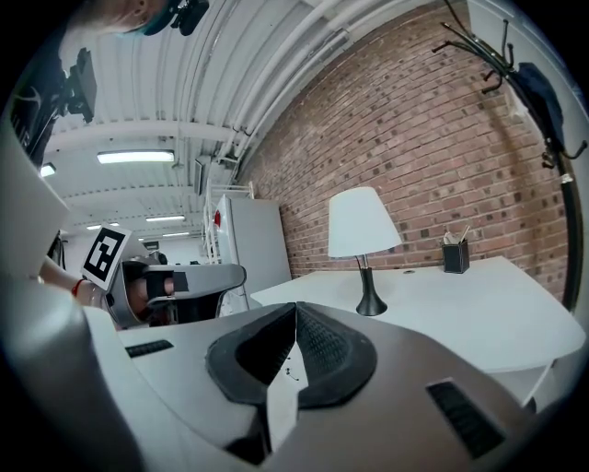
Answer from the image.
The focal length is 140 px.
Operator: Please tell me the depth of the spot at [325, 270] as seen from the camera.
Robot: 110.3 cm
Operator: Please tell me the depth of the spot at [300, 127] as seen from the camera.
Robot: 115.4 cm
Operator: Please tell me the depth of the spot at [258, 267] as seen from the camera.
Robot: 115.5 cm
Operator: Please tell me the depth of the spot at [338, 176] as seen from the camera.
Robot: 92.8 cm
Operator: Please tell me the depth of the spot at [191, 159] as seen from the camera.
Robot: 210.6 cm
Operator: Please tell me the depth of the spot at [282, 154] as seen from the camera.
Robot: 141.0 cm
